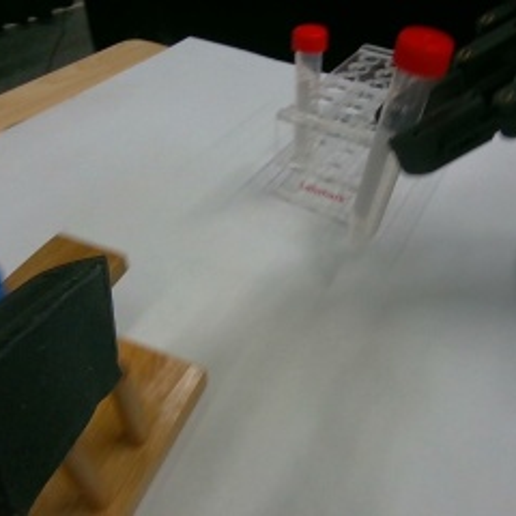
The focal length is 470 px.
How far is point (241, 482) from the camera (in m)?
0.217
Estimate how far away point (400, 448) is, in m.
0.234
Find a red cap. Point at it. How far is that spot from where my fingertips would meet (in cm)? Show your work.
Where the fingertips would meet: at (337, 285), depth ~ 11.2 cm
Red cap: at (426, 46), depth ~ 16.8 cm
Forward = object depth - fingertip depth = 16.8 - 11.2 = 5.6 cm
Right of the fingertips ~ 3.8 cm
Down from the fingertips ~ -8.3 cm
Straight-line distance = sqrt(forward**2 + right**2 + down**2) = sqrt(5.6**2 + 3.8**2 + (-8.3)**2) = 10.7 cm
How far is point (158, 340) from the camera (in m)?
0.270
